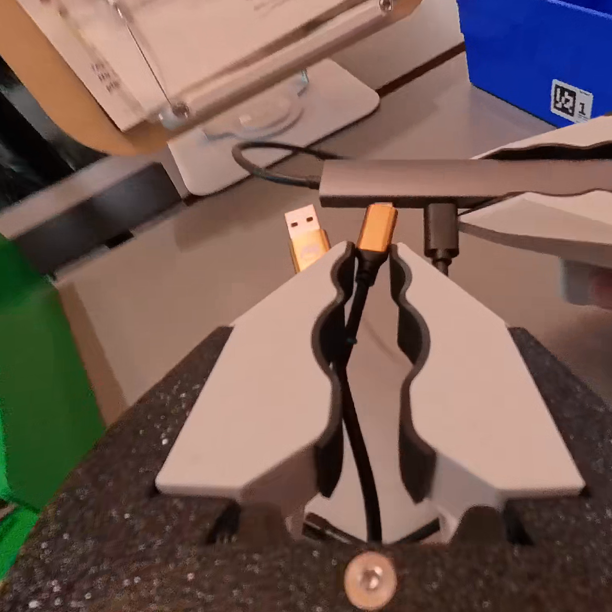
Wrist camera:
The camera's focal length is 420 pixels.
What's the camera depth reading for the black plug @ 440,233 (cm)? Number only.
Answer:
14.3
Depth-wise, which is further back, the white stand @ 332,104 or pixel 40,120?
Answer:
pixel 40,120
Compare the depth of pixel 17,42 and pixel 473,171. Which is farther?
Answer:
pixel 17,42
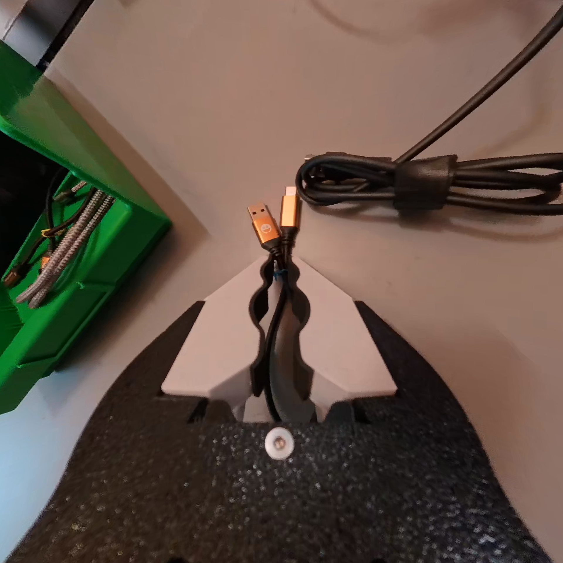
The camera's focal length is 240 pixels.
What's the camera depth reading for the grey table @ 213,122 (cm)? Number only.
Answer:
18.8
Depth-wise, which is further back, pixel 461,126 or pixel 36,404?
Answer:
pixel 36,404
Compare the depth of pixel 332,398 and pixel 396,246. Which is farther?
Answer:
pixel 396,246
